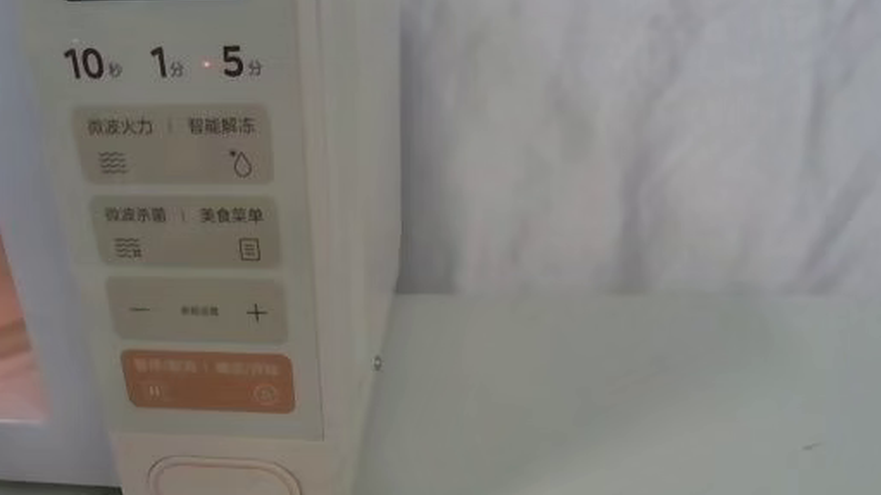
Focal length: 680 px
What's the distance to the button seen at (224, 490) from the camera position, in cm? Approx. 24.5cm
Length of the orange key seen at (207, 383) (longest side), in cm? Approx. 5.7cm
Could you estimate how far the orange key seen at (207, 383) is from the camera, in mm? Approx. 225mm
